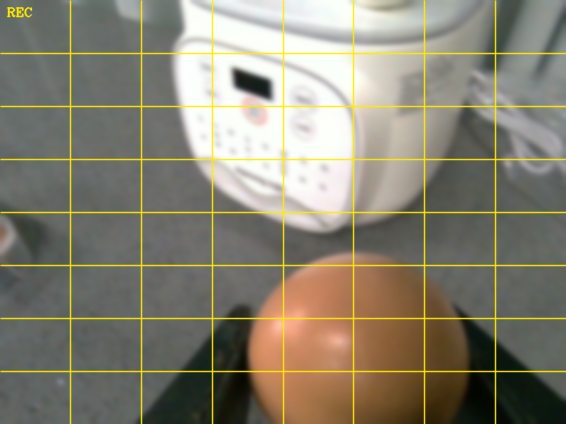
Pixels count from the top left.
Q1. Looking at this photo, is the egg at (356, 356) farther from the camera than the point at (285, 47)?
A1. No

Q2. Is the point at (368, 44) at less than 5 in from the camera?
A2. No

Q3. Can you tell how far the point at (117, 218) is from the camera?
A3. 14.4 in

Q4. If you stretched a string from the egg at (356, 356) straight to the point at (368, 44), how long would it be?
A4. 7.6 in

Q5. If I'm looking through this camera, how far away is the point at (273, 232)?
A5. 13.7 in

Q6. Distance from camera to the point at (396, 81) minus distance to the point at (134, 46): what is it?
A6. -14.7 in

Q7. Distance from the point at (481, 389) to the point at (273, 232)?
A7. 11.0 in

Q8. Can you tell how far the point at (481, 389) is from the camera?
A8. 2.8 in

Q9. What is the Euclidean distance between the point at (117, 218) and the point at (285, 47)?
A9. 8.6 in

